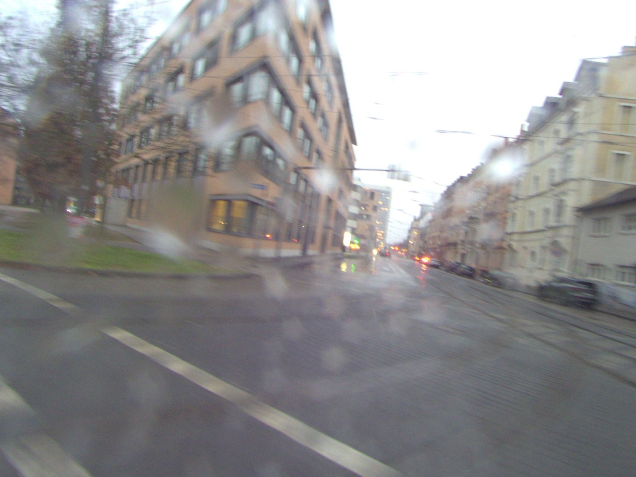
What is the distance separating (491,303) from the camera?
53.7 feet

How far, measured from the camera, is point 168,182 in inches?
1307

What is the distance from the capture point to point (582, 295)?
20878 mm

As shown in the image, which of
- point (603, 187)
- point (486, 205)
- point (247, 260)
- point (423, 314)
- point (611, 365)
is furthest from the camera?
point (486, 205)

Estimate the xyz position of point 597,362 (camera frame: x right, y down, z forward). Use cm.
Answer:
(546, 233, 731)

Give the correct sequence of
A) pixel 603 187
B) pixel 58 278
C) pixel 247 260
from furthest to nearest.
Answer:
pixel 603 187
pixel 247 260
pixel 58 278

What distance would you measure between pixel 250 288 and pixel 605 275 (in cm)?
2467

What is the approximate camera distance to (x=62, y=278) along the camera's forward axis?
917 cm

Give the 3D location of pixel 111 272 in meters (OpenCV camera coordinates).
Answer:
(-5.69, 0.91, 11.17)

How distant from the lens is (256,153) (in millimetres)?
21973

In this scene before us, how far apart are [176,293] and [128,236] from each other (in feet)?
61.2

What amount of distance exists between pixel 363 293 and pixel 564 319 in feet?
24.8

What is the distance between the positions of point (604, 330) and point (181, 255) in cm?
1707

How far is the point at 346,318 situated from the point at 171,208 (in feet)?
86.5

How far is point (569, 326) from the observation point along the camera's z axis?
11.9m

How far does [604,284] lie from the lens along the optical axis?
2452 centimetres

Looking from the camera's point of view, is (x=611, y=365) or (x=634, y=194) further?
(x=634, y=194)

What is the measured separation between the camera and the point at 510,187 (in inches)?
1851

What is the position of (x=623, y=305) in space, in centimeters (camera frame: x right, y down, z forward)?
(1822, 385, 2230)

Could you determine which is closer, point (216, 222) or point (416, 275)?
point (216, 222)

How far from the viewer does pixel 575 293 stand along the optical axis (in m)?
21.0

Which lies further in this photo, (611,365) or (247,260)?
(247,260)

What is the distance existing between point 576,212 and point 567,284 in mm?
10623
